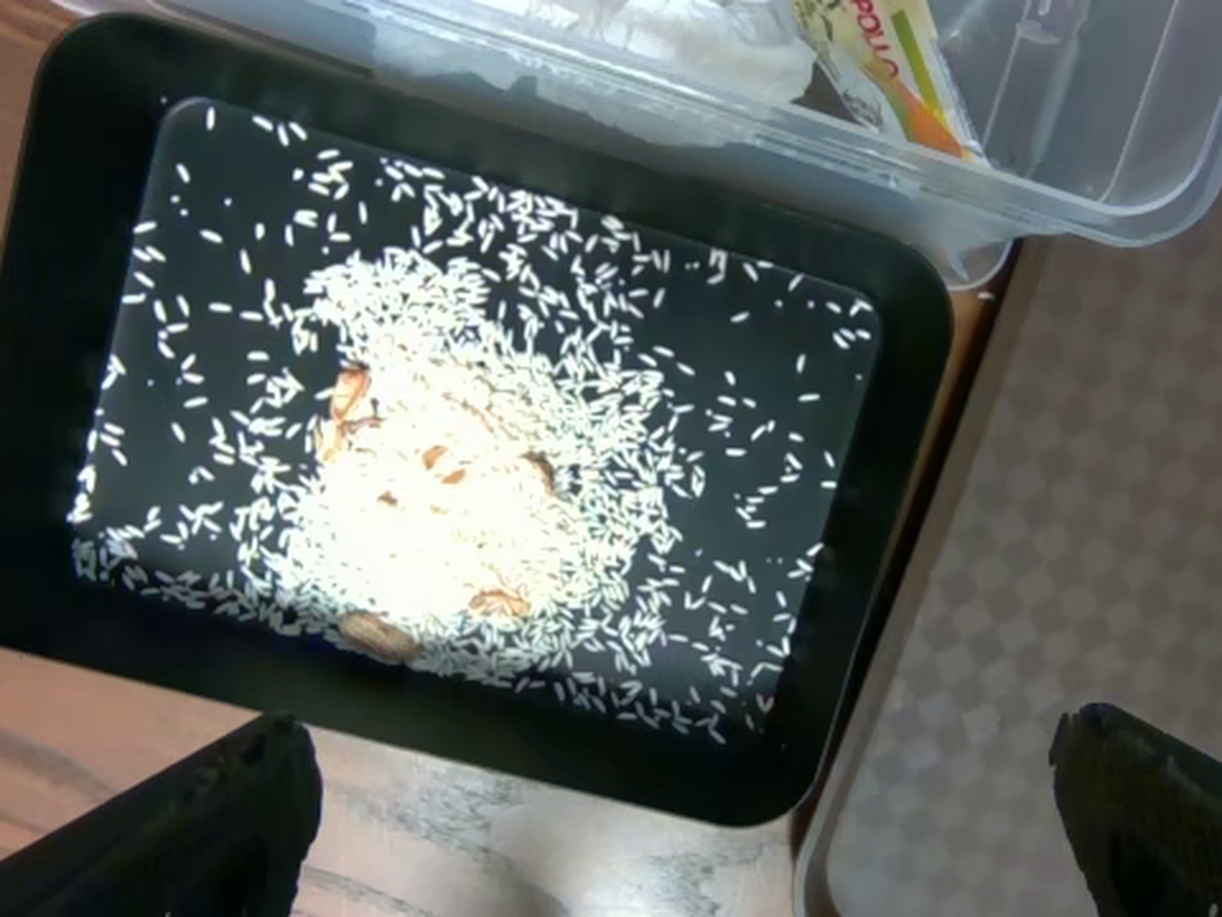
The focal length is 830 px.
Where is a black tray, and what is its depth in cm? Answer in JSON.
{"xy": [128, 64], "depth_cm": 24.3}
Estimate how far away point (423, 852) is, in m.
0.30
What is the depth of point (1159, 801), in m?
0.07
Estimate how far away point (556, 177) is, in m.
0.27
